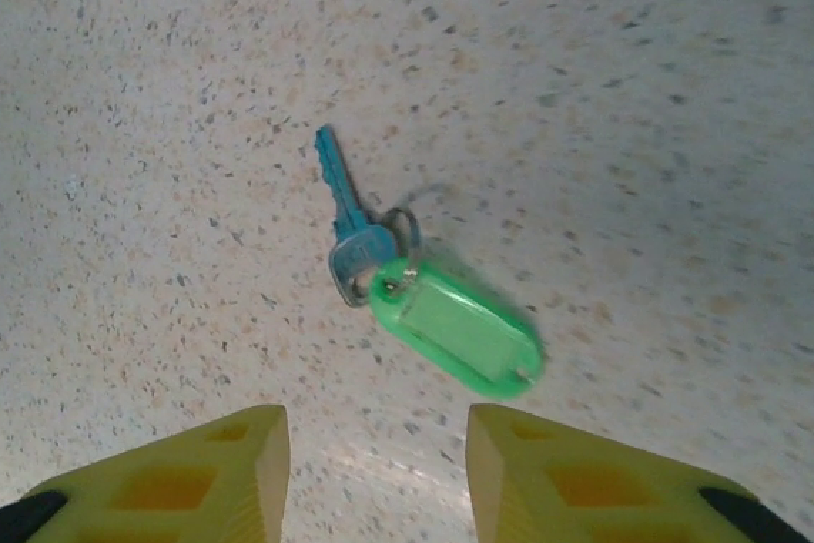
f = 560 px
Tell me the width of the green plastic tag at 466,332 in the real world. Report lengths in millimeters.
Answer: 22
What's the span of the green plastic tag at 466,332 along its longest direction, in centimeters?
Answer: 4.8
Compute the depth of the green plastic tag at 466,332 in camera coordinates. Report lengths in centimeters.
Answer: 14.3
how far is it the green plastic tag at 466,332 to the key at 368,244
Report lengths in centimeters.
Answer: 3.6
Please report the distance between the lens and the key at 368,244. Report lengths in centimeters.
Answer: 15.6
